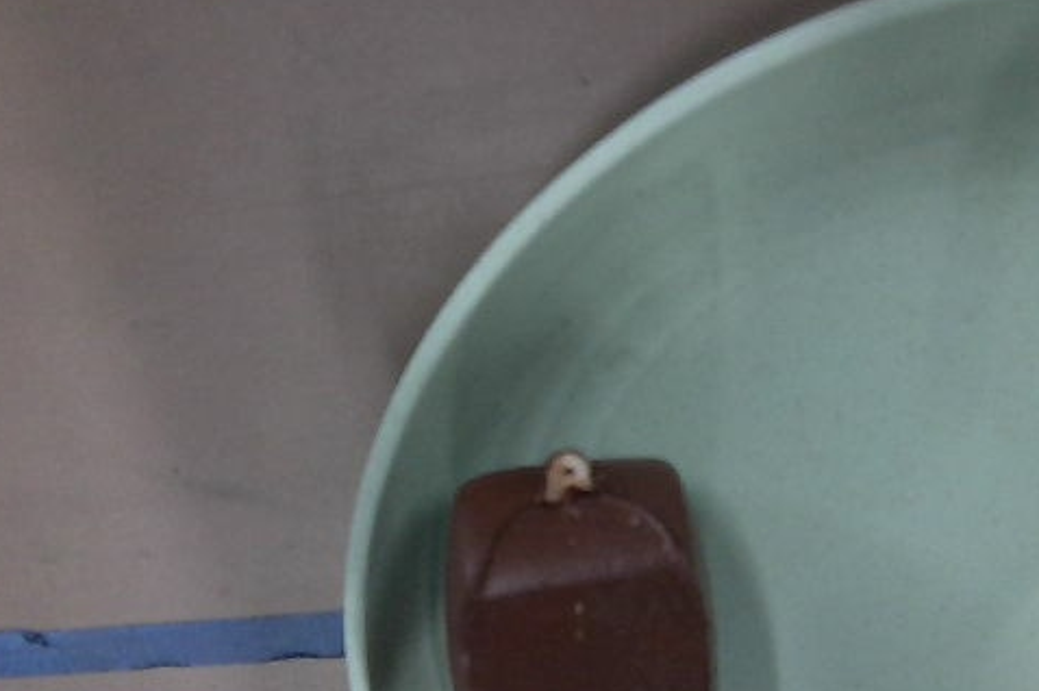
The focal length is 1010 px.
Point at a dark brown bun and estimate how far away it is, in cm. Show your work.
Pixel: (583, 683)
Opposite edges: (455, 688), (709, 653)
Apparent size = sqrt((709 - 455)^2 + (688 - 653)^2) = 256 px
Actual size ≈ 3.3 cm
Distance from the camera = focal length * actual size / apparent size = 1010 * 3.3 / 256 = 13.0 cm
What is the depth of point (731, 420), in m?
0.16
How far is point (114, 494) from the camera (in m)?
0.18
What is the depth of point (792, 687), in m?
0.17
